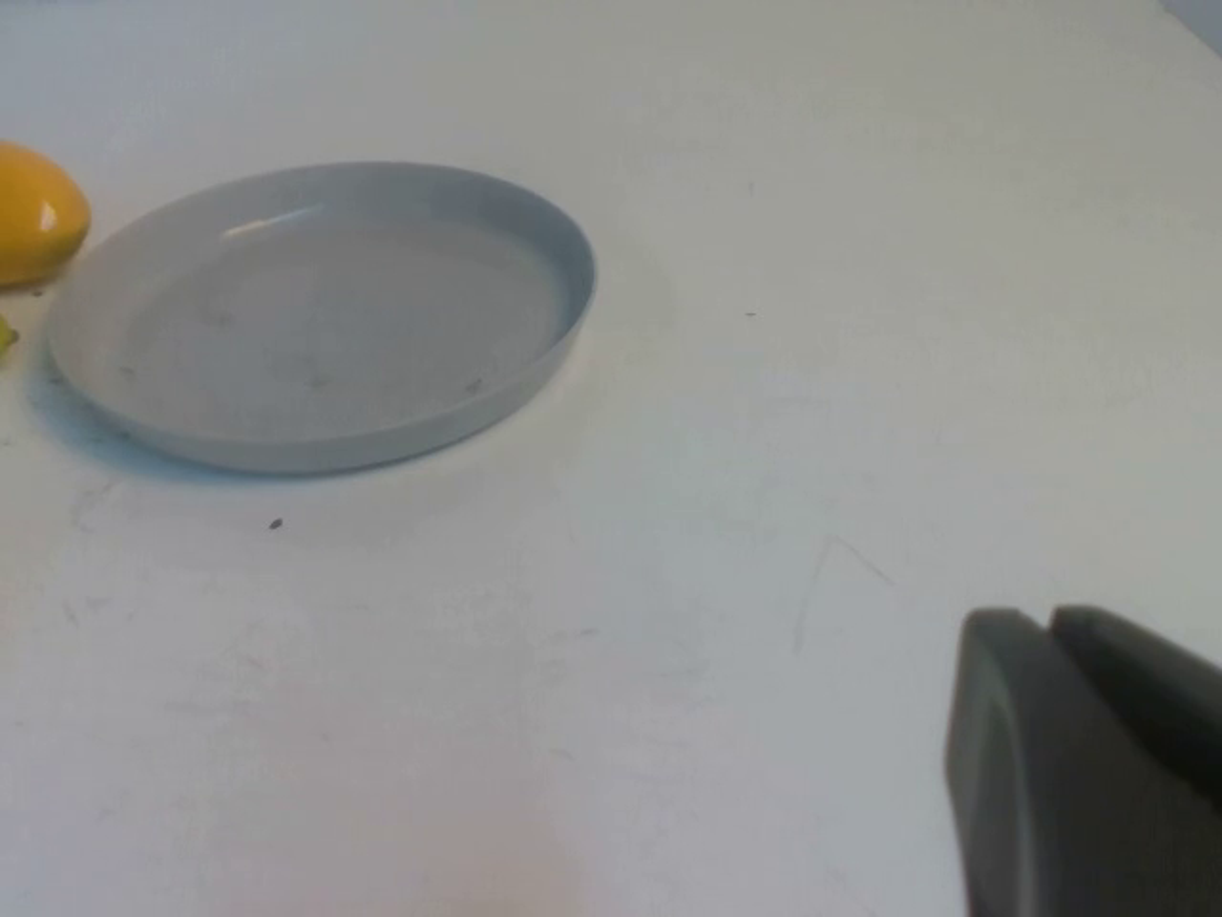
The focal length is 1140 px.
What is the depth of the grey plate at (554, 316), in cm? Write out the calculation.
Actual size ~ 18.9 cm
Edge pixels: (49, 351), (592, 290)
Size in the image = sqrt((592 - 49)**2 + (351 - 290)**2) = 546 px
Depth = focal length * actual size / size in the image = 1140 * 18.9 / 546 = 39.5 cm
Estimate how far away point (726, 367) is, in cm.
40.6
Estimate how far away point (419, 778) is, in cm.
27.4
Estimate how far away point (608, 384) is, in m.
0.398
